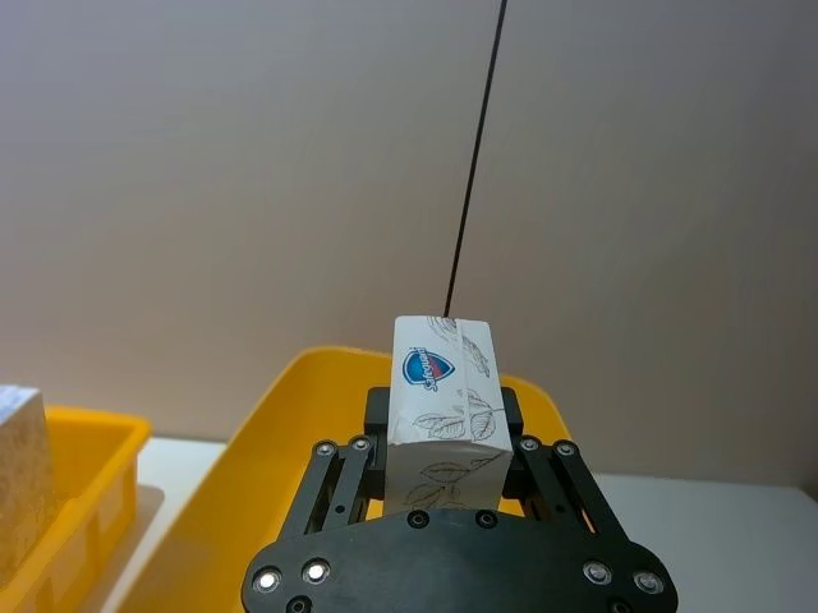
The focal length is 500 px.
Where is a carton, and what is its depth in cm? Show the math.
Location: (444, 397)
Edge pixels: (389, 414), (505, 414)
Size in the image = 505 − 389 = 116 px
Physical size ≈ 3.4 cm
Distance from the camera = focal length × physical size ÷ size in the image = 500 × 3.4 ÷ 116 = 14.7 cm
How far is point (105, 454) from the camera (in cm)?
35.0
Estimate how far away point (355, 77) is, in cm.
37.4
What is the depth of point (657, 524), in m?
0.457
